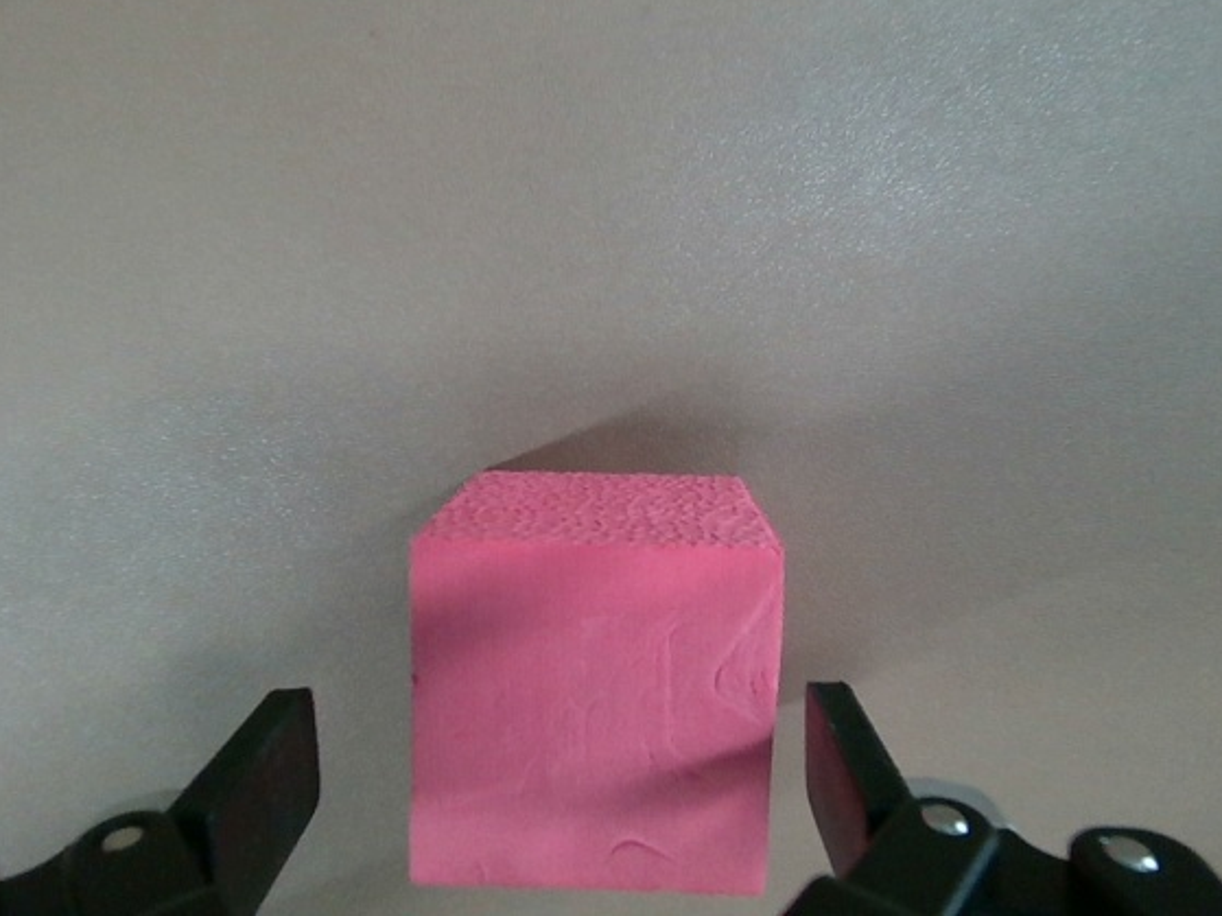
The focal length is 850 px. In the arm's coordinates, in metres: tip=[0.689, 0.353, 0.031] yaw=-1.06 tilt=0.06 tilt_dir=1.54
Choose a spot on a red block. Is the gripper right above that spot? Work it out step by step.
Red block: at (600, 611)
Spot straight below the gripper: (561, 702)
Offset right in the image ≈ 0.010 m
Offset up in the image ≈ 0.028 m
Image right, in the arm's axes = (cos(yaw), sin(yaw)) = (cos(-1.06), sin(-1.06)) = (0.489, -0.872)
Image up, in the arm's axes = (-sin(yaw), cos(yaw)) = (0.872, 0.489)
Move = offset right × image right + offset up × image up = 0.010 × (0.489, -0.872) + 0.028 × (0.872, 0.489) = (0.029, 0.005) m
New position = tip + move = (0.689, 0.353) + (0.029, 0.005) = (0.718, 0.358) m
Length of the move = √(0.029² + 0.005²) = 0.029 m
Lined up (within 0.02 m)? 0.029 ≥ 0.02, so no
